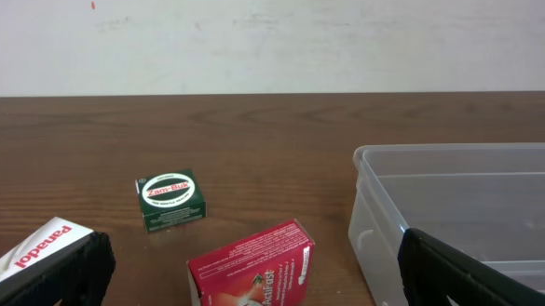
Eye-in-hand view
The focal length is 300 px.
TCP delta to the red box at (250, 273):
right: 1mm, down: 92mm, forward: 66mm
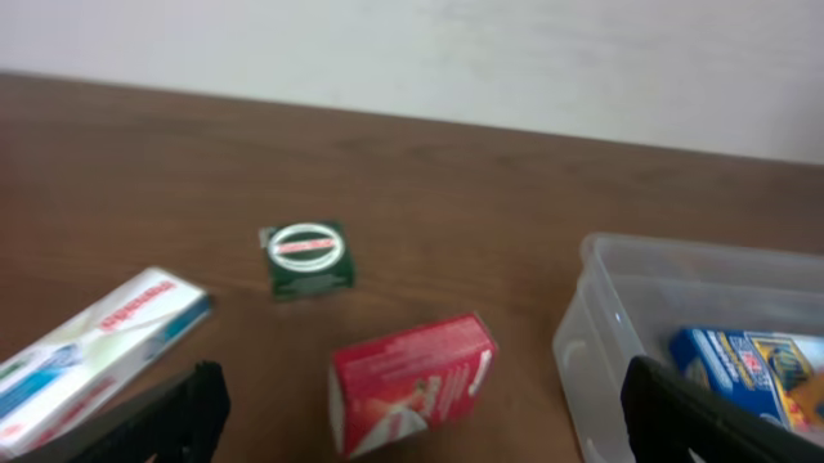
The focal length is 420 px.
TCP delta to the white box at (61, 378):
left: 193mm, down: 99mm, forward: 96mm
